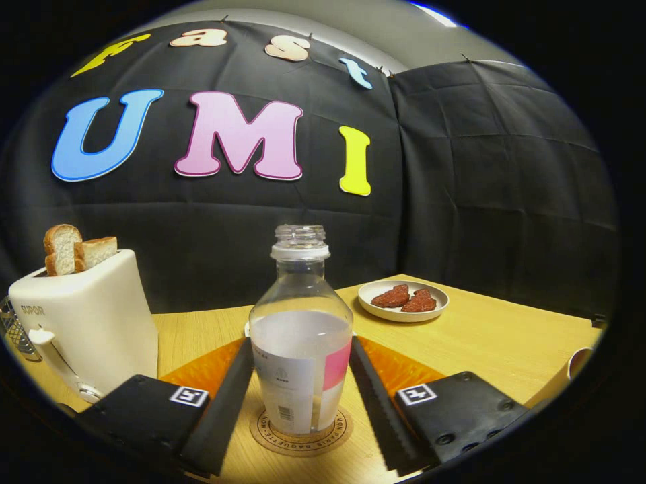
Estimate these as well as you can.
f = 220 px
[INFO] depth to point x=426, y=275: 98.4 cm
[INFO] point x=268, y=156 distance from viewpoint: 53.4 cm
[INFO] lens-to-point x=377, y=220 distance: 87.6 cm
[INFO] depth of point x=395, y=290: 50.2 cm
